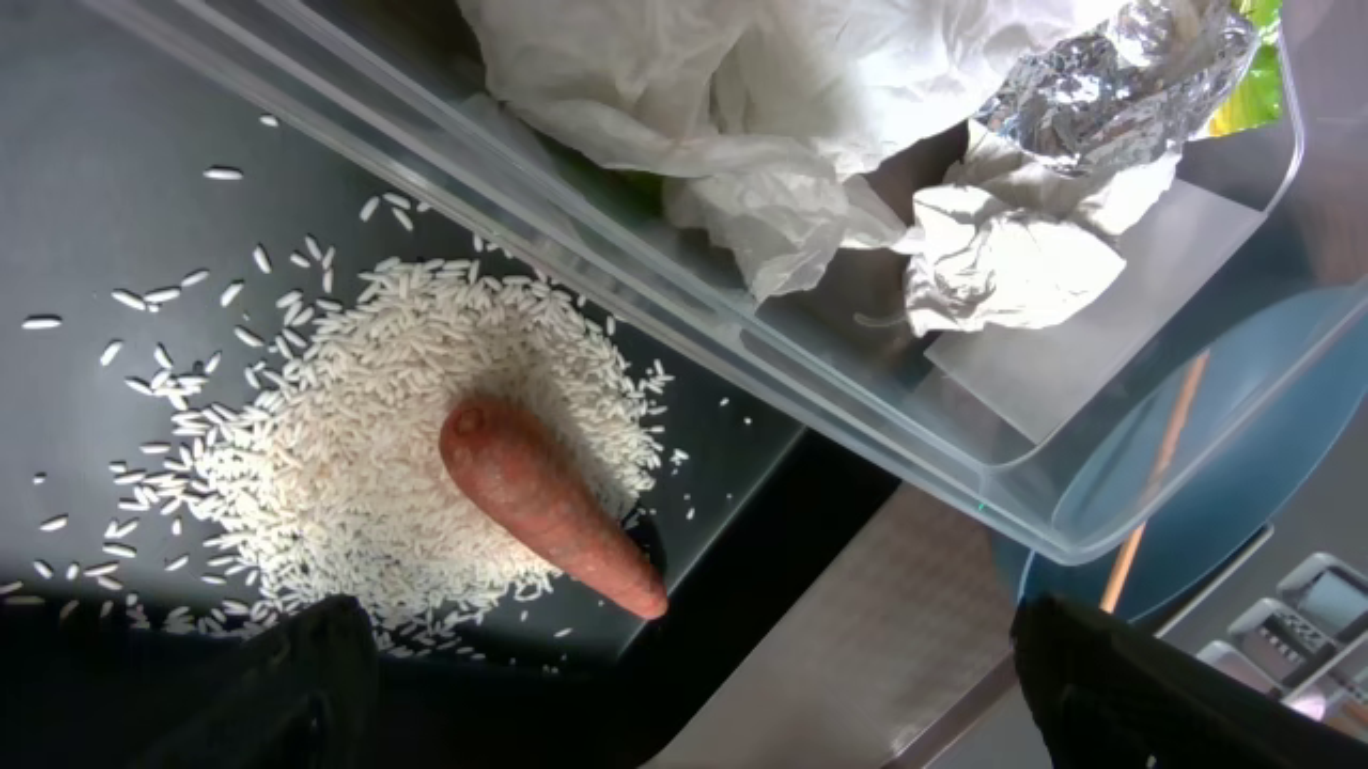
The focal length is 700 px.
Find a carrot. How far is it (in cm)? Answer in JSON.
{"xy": [509, 468], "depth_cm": 18.1}
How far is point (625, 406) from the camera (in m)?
0.223
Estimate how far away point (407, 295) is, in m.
0.177
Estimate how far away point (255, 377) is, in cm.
17.3
